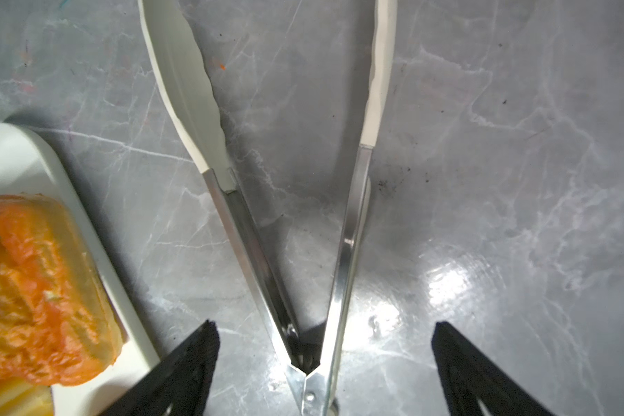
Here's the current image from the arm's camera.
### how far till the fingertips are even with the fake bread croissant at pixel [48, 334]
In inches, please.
About 1.0 inches.

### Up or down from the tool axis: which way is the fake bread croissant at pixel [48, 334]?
The gripper should go down.

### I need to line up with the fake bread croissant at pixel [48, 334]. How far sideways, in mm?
Best guess: 153 millimeters to the left.

